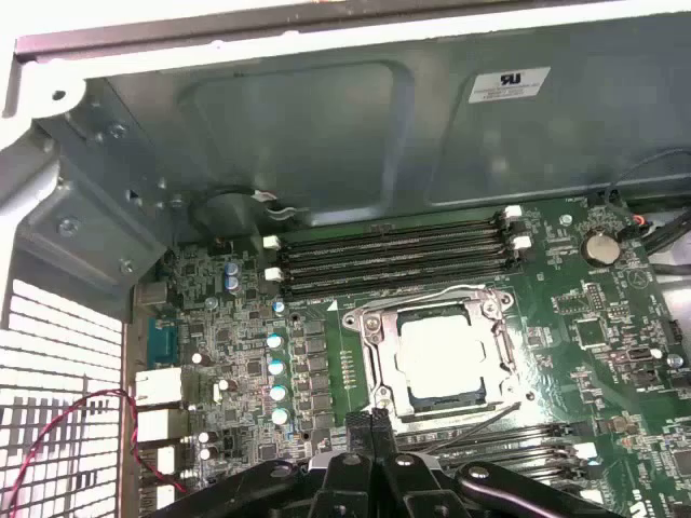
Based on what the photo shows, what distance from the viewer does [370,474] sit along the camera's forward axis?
0.345 ft

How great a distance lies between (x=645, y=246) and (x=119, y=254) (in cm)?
30.8

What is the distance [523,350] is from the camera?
24.4 centimetres

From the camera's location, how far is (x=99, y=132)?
0.165 m

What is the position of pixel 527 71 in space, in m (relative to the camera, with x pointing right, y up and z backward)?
(0.071, 0.074, -0.164)

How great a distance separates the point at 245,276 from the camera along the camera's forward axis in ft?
0.862

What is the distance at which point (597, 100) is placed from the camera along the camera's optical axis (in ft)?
0.604

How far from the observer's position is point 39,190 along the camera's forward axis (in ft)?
0.457

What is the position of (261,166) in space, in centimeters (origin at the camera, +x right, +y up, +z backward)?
(-3.8, 4.5, -20.1)

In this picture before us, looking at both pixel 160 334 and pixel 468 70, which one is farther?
pixel 160 334

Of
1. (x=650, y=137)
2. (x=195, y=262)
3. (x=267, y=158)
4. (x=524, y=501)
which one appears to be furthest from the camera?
(x=195, y=262)

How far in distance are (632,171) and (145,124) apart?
0.863 ft

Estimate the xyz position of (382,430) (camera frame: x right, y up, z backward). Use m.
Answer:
(0.012, -0.053, -0.135)

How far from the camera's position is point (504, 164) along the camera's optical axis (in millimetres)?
227

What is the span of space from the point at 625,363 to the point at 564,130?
139mm

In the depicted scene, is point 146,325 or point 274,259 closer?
point 146,325

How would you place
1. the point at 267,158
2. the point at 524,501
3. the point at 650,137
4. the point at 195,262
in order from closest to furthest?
the point at 524,501 → the point at 267,158 → the point at 650,137 → the point at 195,262

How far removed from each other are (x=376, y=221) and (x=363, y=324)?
0.064 meters

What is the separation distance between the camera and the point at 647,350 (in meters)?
0.244

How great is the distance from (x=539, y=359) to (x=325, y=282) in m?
0.131

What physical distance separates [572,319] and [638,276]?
0.174ft

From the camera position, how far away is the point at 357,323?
0.826ft

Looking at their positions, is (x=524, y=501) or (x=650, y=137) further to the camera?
(x=650, y=137)
